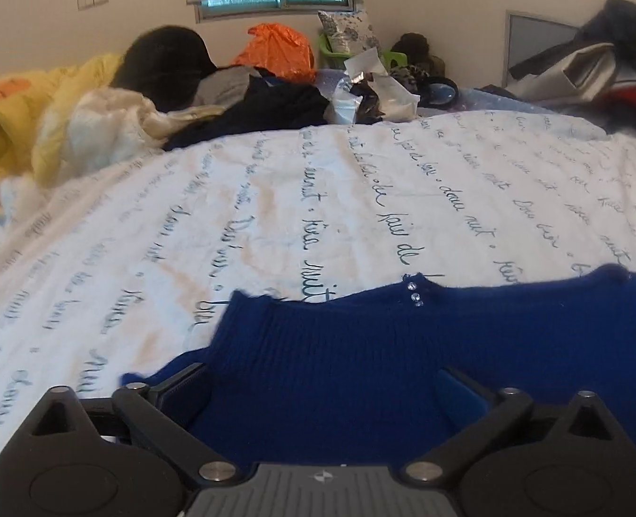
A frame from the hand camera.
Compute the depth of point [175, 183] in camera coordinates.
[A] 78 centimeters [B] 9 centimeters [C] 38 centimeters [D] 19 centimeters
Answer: [C] 38 centimeters
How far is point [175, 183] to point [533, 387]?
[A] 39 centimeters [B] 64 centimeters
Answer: [A] 39 centimeters
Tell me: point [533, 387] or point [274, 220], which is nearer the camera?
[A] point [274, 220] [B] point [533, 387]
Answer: [B] point [533, 387]
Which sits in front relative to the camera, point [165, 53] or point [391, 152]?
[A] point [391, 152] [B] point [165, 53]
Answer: [A] point [391, 152]
